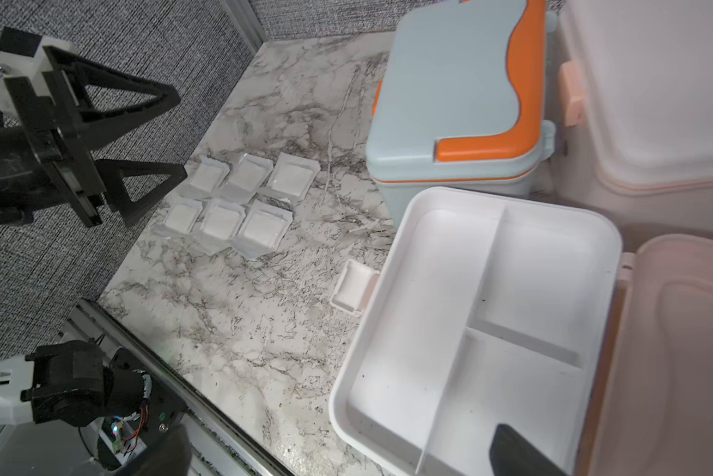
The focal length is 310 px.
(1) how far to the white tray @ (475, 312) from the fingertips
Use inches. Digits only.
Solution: 7.8
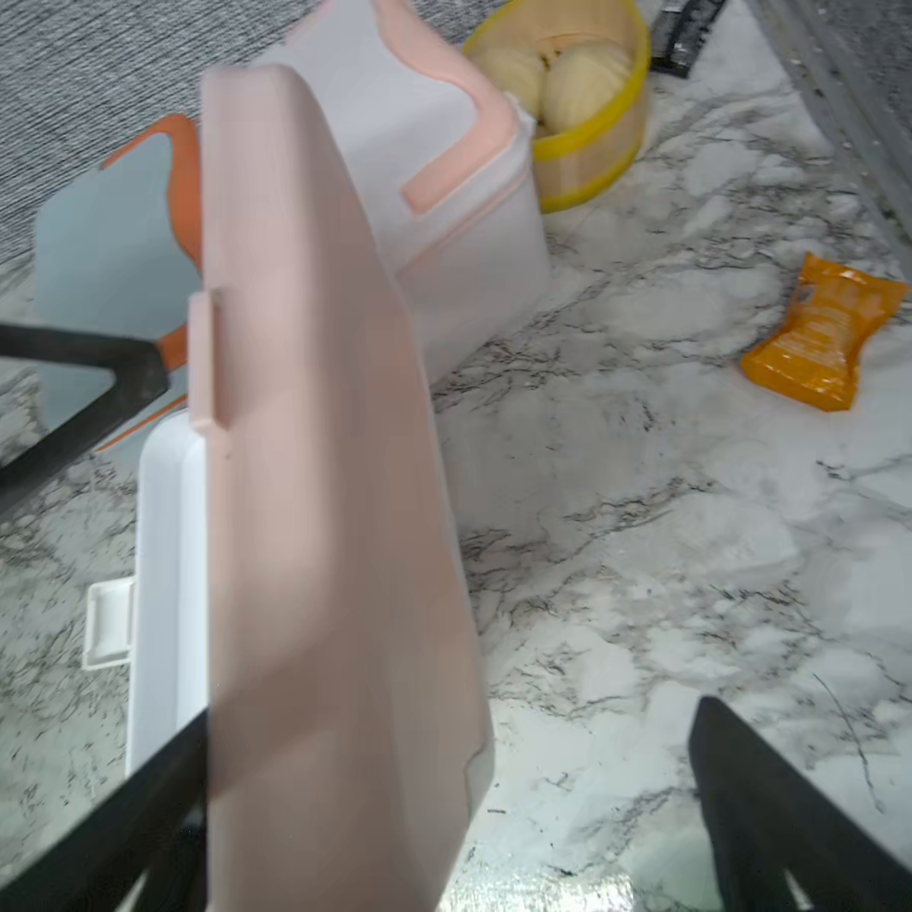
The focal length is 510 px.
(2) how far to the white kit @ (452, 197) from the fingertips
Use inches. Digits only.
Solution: 10.3
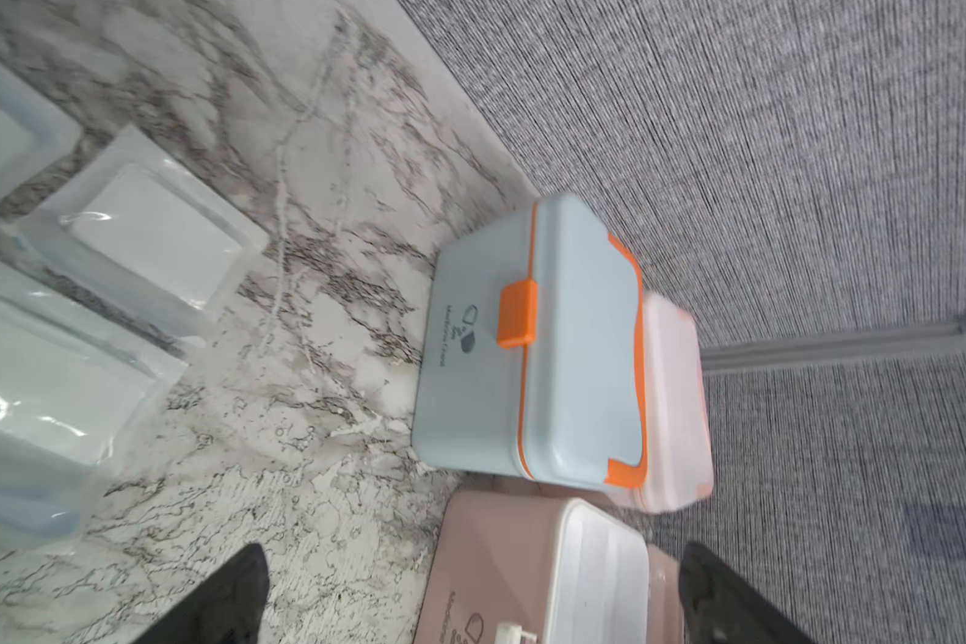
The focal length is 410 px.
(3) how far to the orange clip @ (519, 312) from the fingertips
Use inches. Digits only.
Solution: 8.6
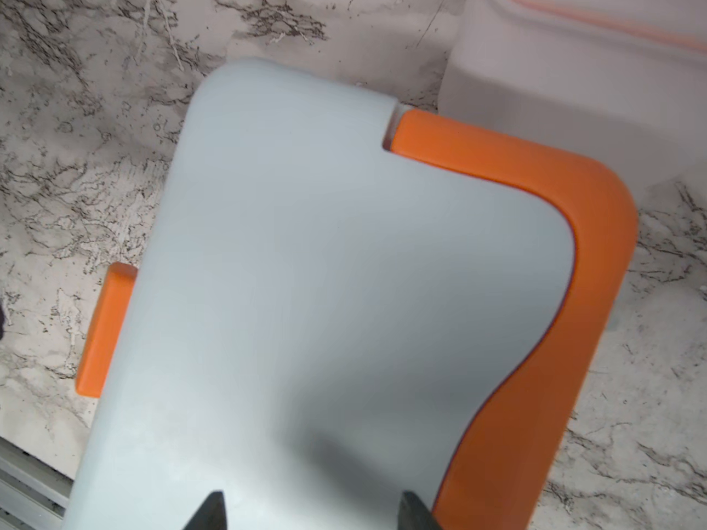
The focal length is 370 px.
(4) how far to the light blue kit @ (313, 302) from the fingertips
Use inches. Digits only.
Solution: 2.3
